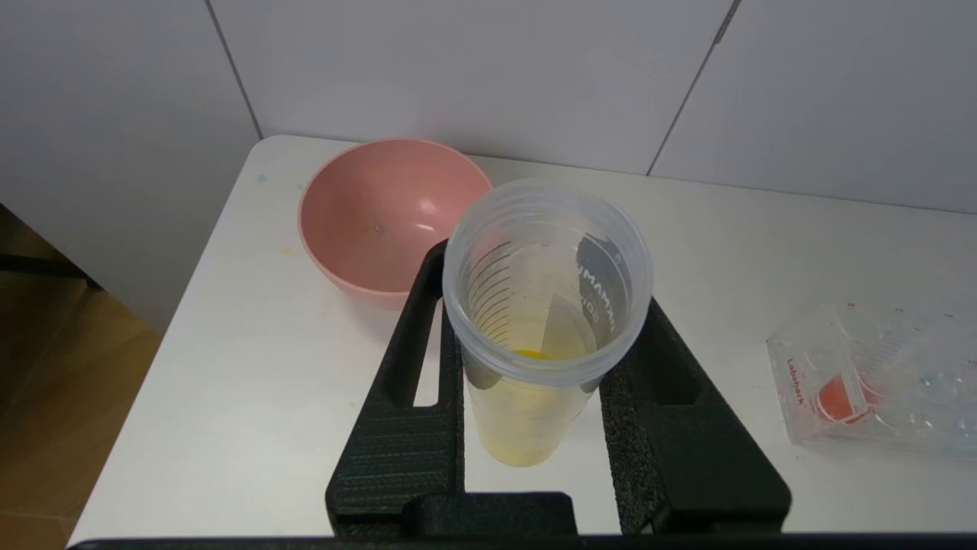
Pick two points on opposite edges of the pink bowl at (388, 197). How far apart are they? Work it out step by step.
Physical span ≈ 14.0 cm
Edges: (329, 278), (432, 142)
Span in pixels = √((432 - 329)² + (278 - 142)²) = 171 px
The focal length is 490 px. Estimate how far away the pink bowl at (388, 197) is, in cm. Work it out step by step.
Depth = focal length × physical span / span in pixels = 490 × 14.0 / 171 = 40.1 cm
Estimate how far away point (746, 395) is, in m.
0.400
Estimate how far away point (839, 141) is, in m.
0.446
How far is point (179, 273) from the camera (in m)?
0.809
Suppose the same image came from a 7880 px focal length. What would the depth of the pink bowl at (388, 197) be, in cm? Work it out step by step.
Depth = focal length × physical span / span in pixels = 7880 × 14.0 / 171 = 645.1 cm
